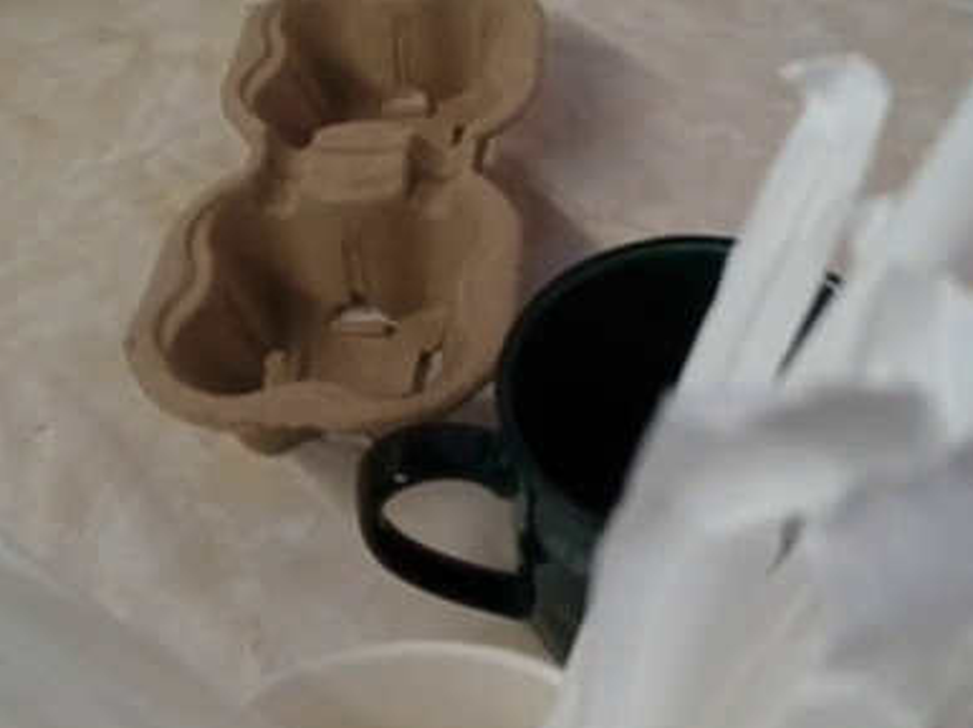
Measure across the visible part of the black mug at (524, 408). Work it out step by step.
Real span ≈ 8.6 cm
Edges: (447, 598), (585, 261)
Span in pixels = sqrt((585 - 447)^2 + (598 - 261)^2) = 364 px
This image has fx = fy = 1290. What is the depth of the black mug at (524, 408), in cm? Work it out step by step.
Depth = focal length * real span / span in pixels = 1290 * 8.6 / 364 = 30.5 cm
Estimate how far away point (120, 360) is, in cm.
39.4
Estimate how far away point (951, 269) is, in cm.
9.2
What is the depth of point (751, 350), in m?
0.14
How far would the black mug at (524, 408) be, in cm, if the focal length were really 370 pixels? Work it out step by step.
Depth = focal length * real span / span in pixels = 370 * 8.6 / 364 = 8.7 cm
